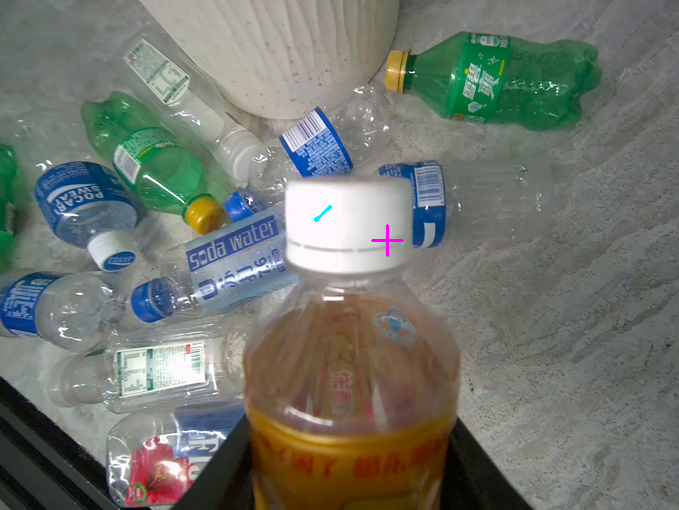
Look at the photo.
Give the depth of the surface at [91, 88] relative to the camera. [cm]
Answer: 34.9 cm, roughly.
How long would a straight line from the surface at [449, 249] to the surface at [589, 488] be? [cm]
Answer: Just about 19.1 cm.
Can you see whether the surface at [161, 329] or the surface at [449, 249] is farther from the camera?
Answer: The surface at [449, 249], it's more distant.
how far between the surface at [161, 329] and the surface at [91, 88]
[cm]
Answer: ~31.8 cm
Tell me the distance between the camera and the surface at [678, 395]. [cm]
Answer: The surface at [678, 395] sits about 20.6 cm away.
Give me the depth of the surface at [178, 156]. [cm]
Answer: That's 25.5 cm.
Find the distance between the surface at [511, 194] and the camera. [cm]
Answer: I'd say 25.0 cm.
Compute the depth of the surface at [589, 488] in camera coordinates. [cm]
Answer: That's 20.6 cm.
